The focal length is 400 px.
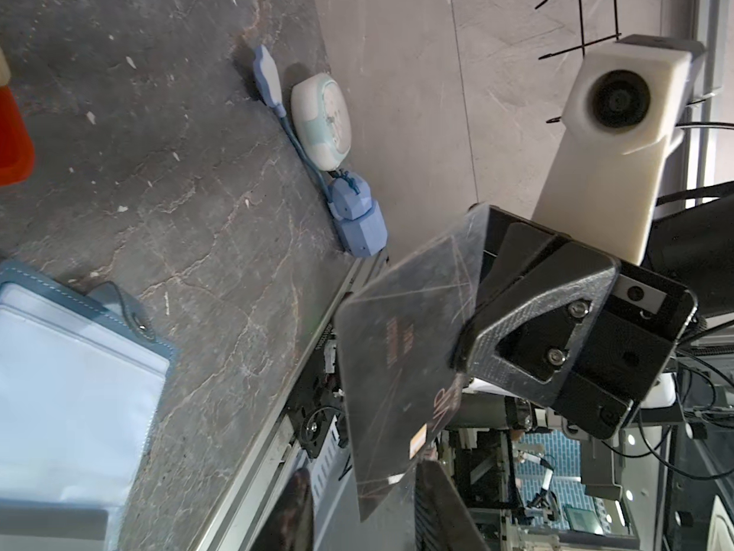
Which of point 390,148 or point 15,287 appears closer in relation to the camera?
point 15,287

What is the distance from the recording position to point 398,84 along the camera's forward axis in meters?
0.61

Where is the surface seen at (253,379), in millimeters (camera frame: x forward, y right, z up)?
(328, -93, -78)

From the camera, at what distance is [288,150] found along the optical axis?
1.382 ft

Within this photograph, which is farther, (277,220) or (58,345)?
(277,220)

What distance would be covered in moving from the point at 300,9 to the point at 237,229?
31.5 cm

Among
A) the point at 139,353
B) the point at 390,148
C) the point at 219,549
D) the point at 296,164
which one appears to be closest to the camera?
the point at 139,353

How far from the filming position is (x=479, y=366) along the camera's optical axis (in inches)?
5.22

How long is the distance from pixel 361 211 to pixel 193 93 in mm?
235

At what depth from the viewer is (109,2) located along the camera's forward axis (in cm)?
23.2

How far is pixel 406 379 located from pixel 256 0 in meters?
0.41

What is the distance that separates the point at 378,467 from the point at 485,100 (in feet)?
1.90

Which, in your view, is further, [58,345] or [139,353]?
[139,353]

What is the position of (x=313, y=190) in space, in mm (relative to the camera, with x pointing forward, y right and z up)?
(470, -64, 96)

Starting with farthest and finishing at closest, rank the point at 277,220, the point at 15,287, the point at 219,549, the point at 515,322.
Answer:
1. the point at 277,220
2. the point at 219,549
3. the point at 15,287
4. the point at 515,322

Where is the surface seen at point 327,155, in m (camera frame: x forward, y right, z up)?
(0.446, -0.045, 0.128)

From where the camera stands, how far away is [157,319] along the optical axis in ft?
0.81

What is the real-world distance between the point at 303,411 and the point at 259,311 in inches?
4.07

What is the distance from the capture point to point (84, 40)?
8.46 inches

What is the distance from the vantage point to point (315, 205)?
471 millimetres

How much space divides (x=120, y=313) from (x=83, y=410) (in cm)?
4.8

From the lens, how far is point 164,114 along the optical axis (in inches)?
10.42

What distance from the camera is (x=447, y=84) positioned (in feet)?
1.94
